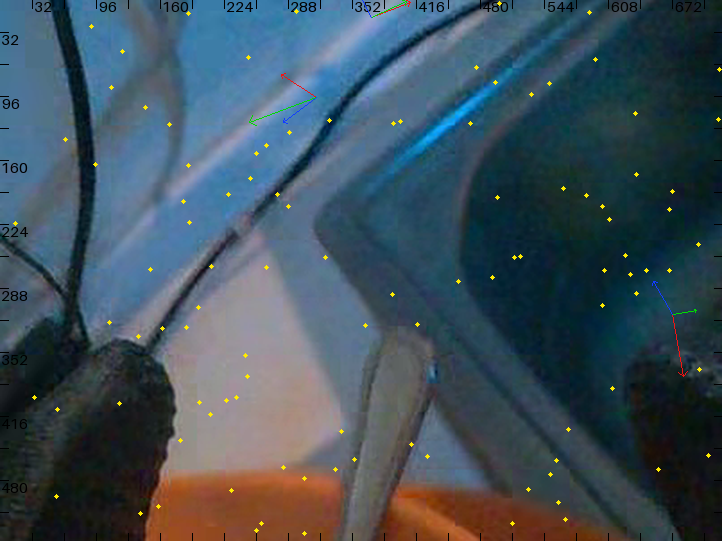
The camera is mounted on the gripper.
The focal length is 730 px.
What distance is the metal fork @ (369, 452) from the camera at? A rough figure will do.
About 140 mm.
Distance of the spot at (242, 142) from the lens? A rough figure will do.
Somewhere near 421 mm.
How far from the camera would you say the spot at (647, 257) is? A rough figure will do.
The camera is 401 mm from the spot at (647, 257).
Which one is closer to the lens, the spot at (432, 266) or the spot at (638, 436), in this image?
The nearer one is the spot at (638, 436).
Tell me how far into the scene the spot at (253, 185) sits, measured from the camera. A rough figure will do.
423 mm, roughly.
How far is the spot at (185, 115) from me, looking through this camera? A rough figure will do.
The depth is 404 mm.
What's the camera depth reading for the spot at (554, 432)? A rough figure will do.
Roughly 231 mm.
